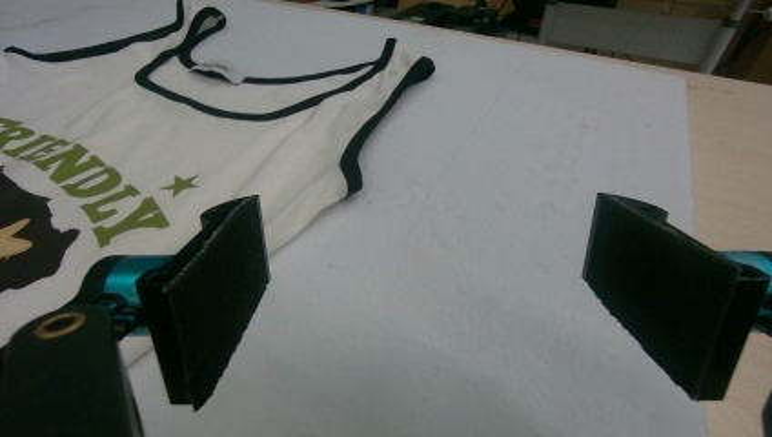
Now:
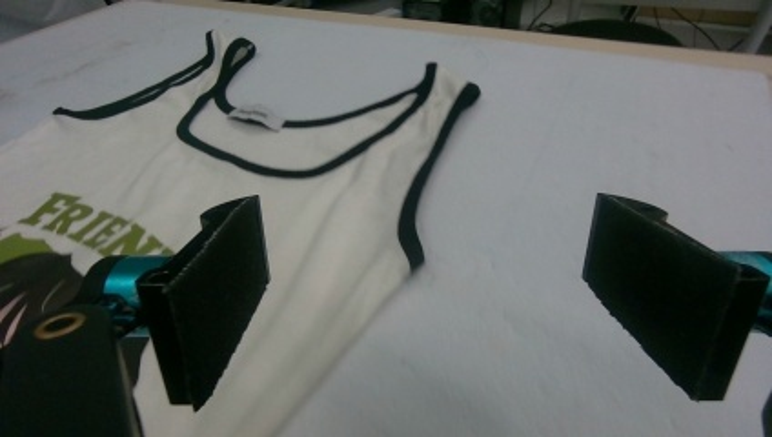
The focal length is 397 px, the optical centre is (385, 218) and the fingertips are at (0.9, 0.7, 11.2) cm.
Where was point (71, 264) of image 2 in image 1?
[2, 174]
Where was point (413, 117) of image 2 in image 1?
[368, 80]
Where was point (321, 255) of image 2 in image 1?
[264, 179]
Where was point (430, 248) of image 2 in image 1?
[369, 181]
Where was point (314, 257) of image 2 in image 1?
[256, 180]
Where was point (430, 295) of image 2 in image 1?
[365, 217]
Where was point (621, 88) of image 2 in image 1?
[562, 78]
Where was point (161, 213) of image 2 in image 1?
[107, 139]
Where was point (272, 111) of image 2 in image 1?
[233, 67]
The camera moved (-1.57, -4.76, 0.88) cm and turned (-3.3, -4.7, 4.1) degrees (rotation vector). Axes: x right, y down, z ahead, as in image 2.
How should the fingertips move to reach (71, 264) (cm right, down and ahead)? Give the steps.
Match in image 1: (2, 174)
Lens distortion: small
Without the rotation = (2, 174) rotated by (3.3, 4.7, -4.1) degrees = (56, 179)
Shift in y = 179 - 264 = -85 px
Pixels from centre = 179 - 218 = -39 px
Depth = (focal length * move down - pixels from centre * move ahead) / shift = (397 * (-4.76) - (-39) * 0.88) / (-85) = (-1889.72 - (-34.32)) / (-85) = -1855.4 / (-85) = 21.8 cm
Right of the camera ~ -17.4 cm
Down from the camera ~ 2.6 cm
Offset = (right, down, depth) - fingertips = (-17.4, 2.6, 21.8) - (0.9, 0.7, 11.2) = (-18.3, 1.9, 10.6) cm
Between the fingers? no
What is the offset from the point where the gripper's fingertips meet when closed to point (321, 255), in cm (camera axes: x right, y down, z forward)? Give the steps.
Match in image 1: (264, 179)
Lens distortion: small
Without the rotation = (264, 179) rotated by (3.3, 4.7, -4.1) degrees = (295, 164)
Shift in y = 164 - 255 = -91 px
Pixels from centre = 164 - 218 = -54 px
Depth = (focal length * move down - pixels from centre * move ahead) / shift = (397 * (-4.76) - (-54) * 0.88) / (-91) = (-1889.72 - (-47.52)) / (-91) = -1842.2 / (-91) = 20.2 cm
Right of the camera = (x - centre x) * depth / focal length = (321 - 385) * 20.2 / 397 = -3.3 cm
Down from the camera = (y - centre y) * depth / focal length = (255 - 218) * 20.2 / 397 = 1.9 cm
Offset = (right, down, depth) - fingertips = (-3.3, 1.9, 20.2) - (0.9, 0.7, 11.2) = (-4.2, 1.2, 9.0) cm
Between the fingers? no
